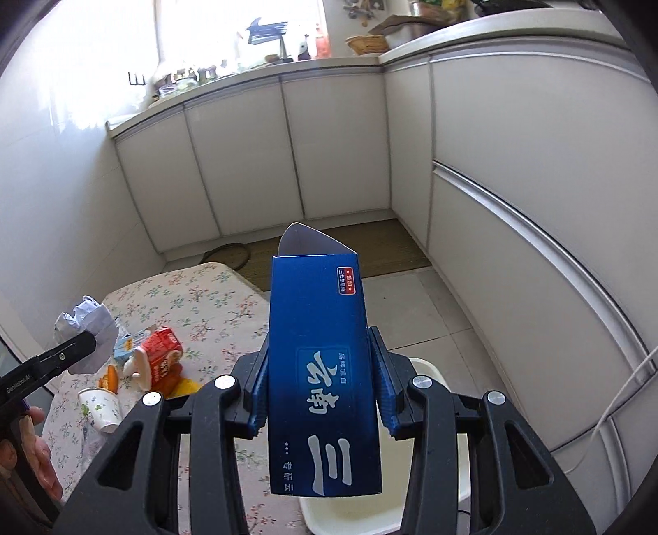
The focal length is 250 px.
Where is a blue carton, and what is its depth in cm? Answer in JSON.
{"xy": [323, 435], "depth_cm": 7.2}
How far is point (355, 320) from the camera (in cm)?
9.4
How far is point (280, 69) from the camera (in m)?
0.71
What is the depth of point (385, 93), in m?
0.81
